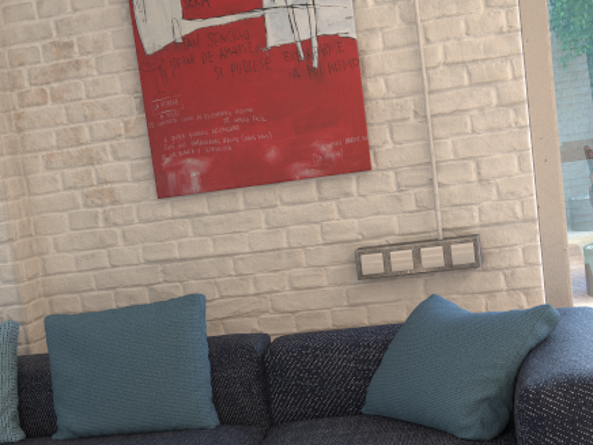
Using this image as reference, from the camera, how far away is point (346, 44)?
3.95 m

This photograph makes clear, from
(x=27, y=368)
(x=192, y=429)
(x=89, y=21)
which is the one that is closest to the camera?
(x=192, y=429)

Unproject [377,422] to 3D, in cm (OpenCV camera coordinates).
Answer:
(23, 57, 339)

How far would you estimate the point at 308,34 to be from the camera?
397 cm

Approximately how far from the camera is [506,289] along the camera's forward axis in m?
3.96

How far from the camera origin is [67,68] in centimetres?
418

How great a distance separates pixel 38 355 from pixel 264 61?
1.23 metres

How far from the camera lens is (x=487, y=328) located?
10.6 feet

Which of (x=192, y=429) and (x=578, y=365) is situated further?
(x=192, y=429)

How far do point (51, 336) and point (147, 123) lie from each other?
85 centimetres

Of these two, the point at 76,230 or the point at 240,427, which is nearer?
the point at 240,427

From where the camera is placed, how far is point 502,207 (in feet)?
12.9

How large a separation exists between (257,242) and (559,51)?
1.15 meters

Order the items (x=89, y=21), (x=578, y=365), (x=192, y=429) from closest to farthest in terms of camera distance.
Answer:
(x=578, y=365)
(x=192, y=429)
(x=89, y=21)

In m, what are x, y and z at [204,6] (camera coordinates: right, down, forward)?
(-0.31, -0.71, 4.03)

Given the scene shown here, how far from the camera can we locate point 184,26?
160 inches

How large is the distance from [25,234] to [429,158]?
4.73 feet

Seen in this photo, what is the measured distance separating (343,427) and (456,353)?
0.40 m

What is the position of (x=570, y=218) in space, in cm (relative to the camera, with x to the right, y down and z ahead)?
(89, -1, 400)

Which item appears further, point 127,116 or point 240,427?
point 127,116

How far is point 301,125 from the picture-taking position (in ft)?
13.1

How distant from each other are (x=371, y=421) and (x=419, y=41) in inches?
49.5

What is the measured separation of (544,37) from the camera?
3.90 m
